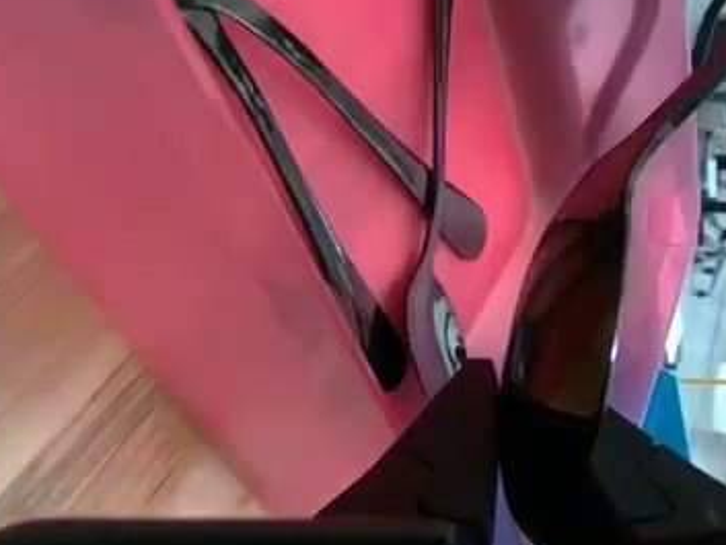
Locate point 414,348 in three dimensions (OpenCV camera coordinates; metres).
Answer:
(0.016, 0.022, 0.197)

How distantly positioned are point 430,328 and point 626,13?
127 millimetres

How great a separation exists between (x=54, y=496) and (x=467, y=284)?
5.82 inches

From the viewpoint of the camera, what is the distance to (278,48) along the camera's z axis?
0.149m

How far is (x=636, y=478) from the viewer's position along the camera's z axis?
64 millimetres

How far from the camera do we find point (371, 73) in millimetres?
180

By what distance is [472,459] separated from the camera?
0.228ft

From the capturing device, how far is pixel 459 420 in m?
0.079

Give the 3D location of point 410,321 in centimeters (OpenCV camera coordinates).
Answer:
(1.4, 1.5, 19.6)

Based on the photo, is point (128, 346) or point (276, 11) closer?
point (128, 346)

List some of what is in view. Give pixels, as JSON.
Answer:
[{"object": "black spoon", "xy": [681, 97]}]

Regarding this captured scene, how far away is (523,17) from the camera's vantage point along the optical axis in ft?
0.754

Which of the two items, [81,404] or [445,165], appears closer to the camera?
[81,404]

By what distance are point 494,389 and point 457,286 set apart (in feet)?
0.450

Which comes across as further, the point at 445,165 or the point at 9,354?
the point at 445,165

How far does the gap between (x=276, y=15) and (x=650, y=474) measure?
0.126 metres

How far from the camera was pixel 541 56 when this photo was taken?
0.236 meters

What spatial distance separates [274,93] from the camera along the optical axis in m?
0.153
